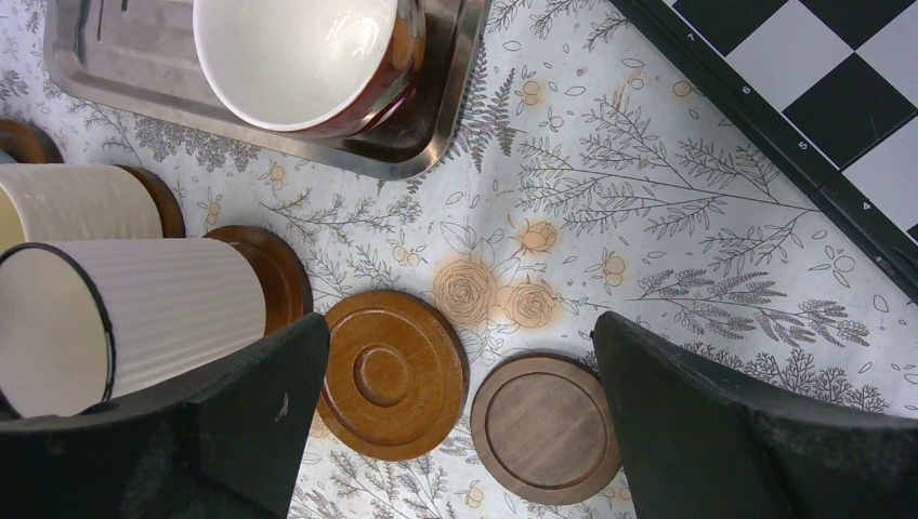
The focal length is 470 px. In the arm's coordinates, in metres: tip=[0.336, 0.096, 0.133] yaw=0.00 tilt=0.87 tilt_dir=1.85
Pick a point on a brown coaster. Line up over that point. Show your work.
Brown coaster: pixel (276, 271)
Going straight down, the gripper lands at: (532, 284)
Gap right in the image ≈ -0.167 m
Gap up in the image ≈ 0.006 m
Image right, in the arm's axes = (cos(yaw), sin(yaw)) = (cos(0.00), sin(0.00)) = (1.000, 0.000)
Image up, in the arm's axes = (-sin(yaw), cos(yaw)) = (0.000, 1.000)
Move = gap right × image right + gap up × image up = -0.167 × (1.000, 0.000) + 0.006 × (0.000, 1.000) = (-0.167, 0.006) m
Goal = tip + move = (0.336, 0.096) + (-0.167, 0.006) = (0.169, 0.102) m
Length of the move = √((-0.167)² + 0.006²) = 0.167 m
Lined up before the move (within 0.02 m)? 0.167 ≥ 0.02, so no
